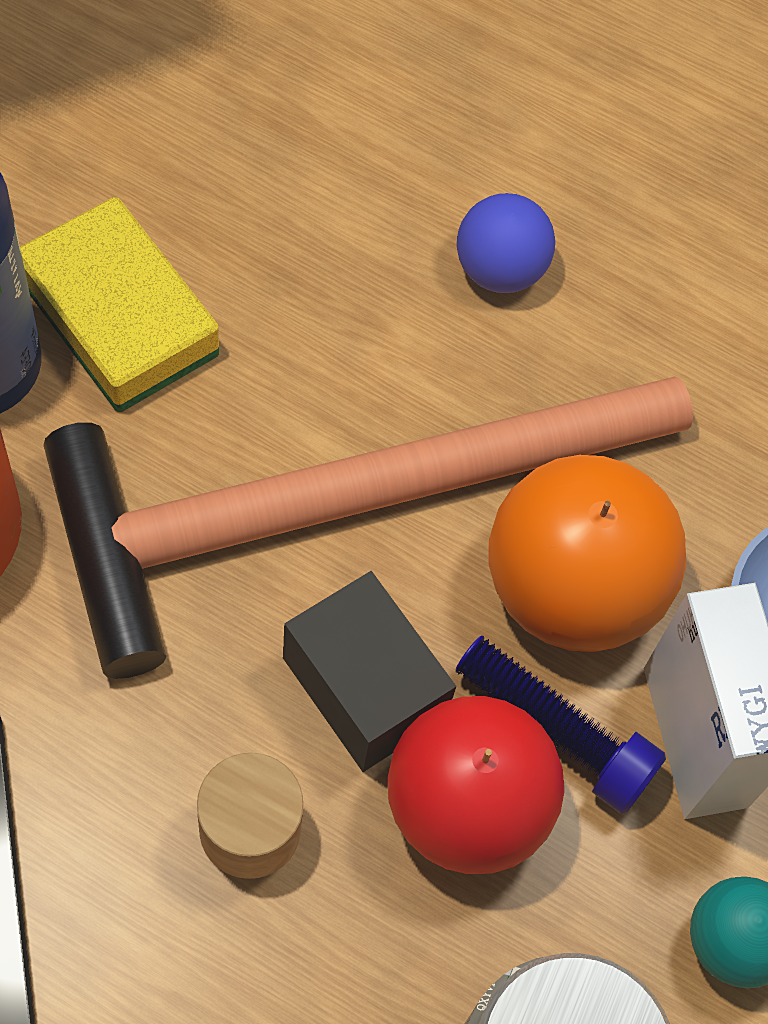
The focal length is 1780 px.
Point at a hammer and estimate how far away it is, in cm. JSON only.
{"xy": [305, 498], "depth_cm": 76.3}
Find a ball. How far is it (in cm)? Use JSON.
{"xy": [733, 931], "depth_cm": 67.9}
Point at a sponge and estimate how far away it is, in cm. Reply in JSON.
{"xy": [118, 304], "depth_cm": 79.5}
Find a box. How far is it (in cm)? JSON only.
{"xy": [714, 699], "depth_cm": 67.5}
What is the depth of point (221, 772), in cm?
69.5
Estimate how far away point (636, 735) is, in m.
0.725
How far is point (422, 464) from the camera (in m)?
0.773
